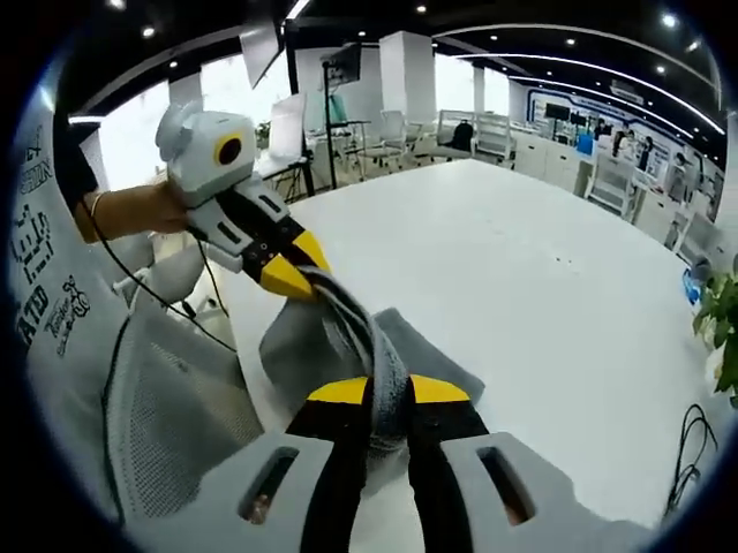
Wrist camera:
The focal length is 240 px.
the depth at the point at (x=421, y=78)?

139.4 in

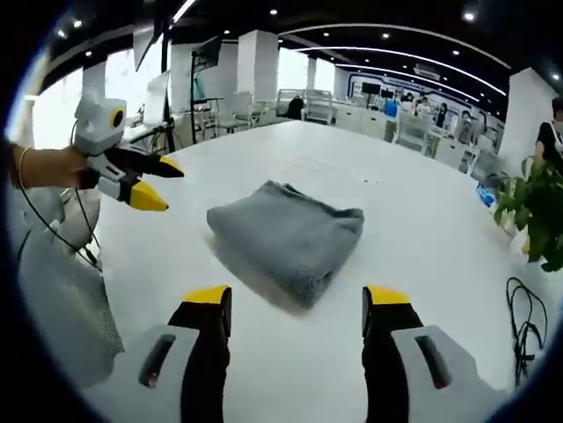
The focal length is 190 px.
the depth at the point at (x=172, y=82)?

118.8 in

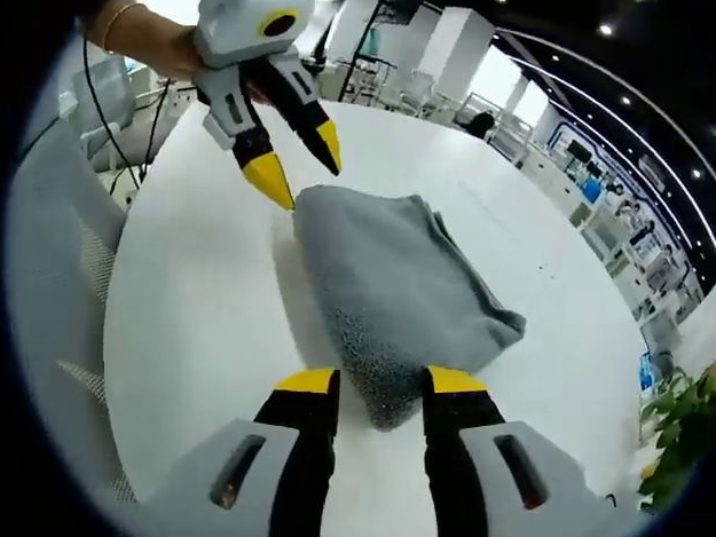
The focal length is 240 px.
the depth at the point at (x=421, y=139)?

22.5 in

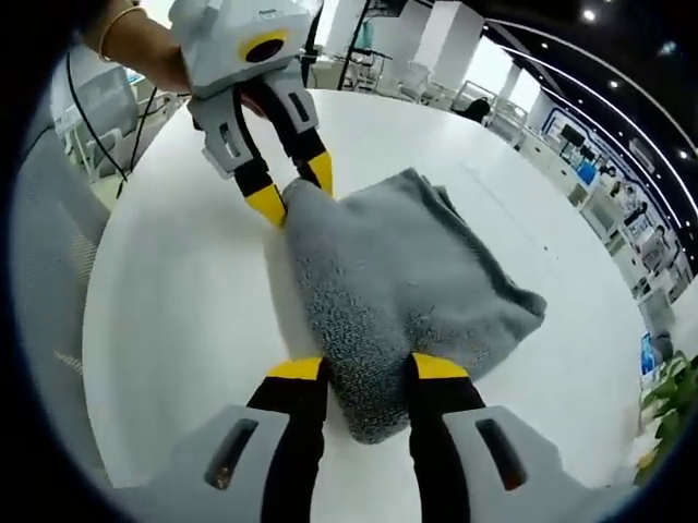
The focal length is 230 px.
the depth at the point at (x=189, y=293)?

5.3 in

